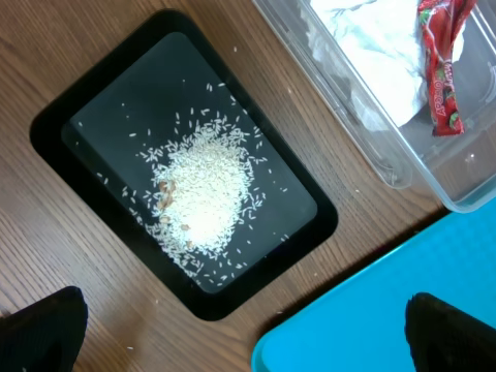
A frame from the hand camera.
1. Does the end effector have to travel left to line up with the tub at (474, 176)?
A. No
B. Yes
A
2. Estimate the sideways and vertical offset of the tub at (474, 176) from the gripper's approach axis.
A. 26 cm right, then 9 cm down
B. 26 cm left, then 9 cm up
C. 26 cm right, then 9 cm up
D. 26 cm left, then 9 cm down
A
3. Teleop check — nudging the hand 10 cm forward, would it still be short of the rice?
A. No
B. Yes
B
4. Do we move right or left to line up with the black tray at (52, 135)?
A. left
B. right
A
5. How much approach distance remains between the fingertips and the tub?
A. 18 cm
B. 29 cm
B
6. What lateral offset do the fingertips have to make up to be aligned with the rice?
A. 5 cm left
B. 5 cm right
A
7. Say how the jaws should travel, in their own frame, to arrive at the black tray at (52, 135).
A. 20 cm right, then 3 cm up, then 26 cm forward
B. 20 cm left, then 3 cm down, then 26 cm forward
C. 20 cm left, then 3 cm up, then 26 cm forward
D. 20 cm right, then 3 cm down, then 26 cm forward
B
